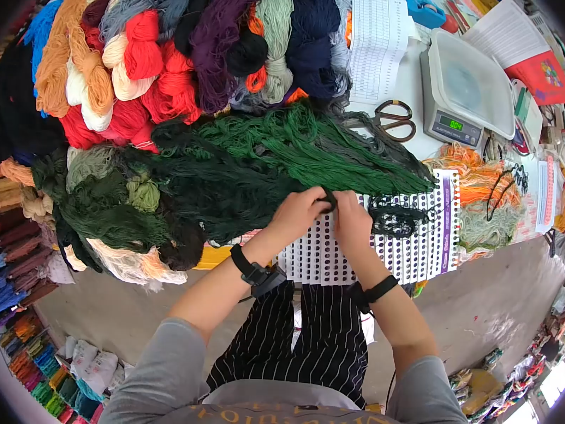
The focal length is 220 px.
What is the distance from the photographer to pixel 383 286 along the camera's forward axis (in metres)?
0.347

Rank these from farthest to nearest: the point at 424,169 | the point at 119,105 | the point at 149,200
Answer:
the point at 149,200 > the point at 424,169 > the point at 119,105

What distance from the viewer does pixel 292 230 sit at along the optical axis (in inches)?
14.16

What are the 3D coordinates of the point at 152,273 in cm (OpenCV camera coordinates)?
(-33.6, 15.9, 47.5)

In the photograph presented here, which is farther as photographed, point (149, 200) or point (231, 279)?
point (149, 200)

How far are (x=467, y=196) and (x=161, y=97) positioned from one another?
0.688m

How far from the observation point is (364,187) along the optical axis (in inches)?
16.47

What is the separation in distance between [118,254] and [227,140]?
364 millimetres

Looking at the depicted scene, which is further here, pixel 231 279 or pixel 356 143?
pixel 356 143

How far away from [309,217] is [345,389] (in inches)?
16.43

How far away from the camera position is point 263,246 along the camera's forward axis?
34.4 cm

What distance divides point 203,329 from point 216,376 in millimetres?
252

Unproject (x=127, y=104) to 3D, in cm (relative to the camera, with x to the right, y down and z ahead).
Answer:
(-27.2, -18.9, 27.5)

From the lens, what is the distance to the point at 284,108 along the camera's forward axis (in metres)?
0.371

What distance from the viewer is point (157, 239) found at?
0.463 metres

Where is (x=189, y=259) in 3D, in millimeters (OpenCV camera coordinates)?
(-225, 116, 487)

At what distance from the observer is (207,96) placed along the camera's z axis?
0.285 m

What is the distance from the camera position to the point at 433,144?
0.425 meters

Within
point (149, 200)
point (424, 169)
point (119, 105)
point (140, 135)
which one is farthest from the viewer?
point (149, 200)

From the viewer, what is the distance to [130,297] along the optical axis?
1326mm

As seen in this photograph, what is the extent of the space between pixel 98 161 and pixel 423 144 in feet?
2.491

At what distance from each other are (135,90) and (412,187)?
52.7cm

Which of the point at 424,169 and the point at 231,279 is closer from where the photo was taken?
the point at 231,279
